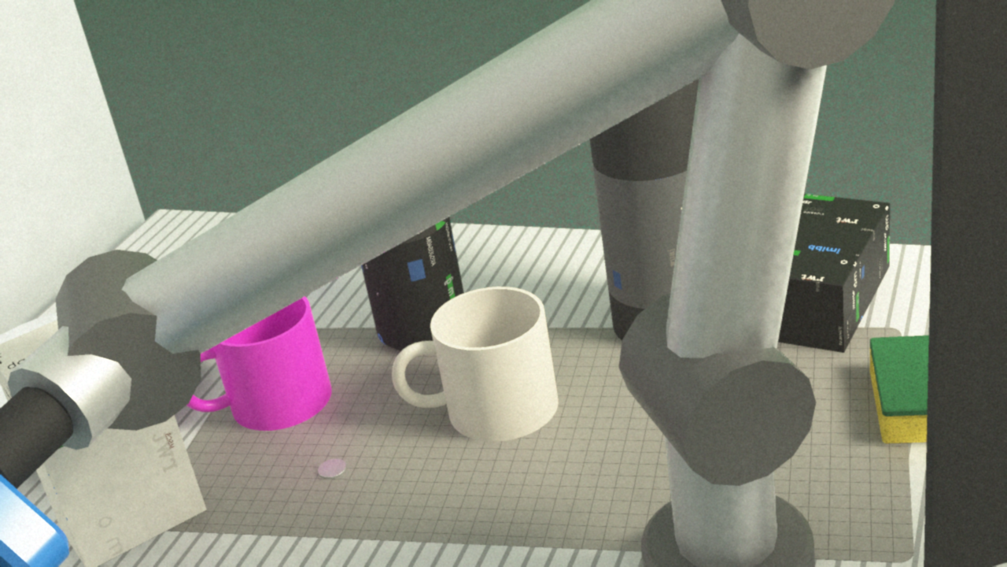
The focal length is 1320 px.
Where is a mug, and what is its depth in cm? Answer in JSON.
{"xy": [488, 376], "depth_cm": 97.0}
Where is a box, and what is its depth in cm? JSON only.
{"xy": [834, 270], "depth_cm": 101.9}
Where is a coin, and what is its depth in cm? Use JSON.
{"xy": [332, 468], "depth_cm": 99.9}
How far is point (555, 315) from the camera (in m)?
1.14
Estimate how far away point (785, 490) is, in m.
0.91
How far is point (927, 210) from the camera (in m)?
2.41
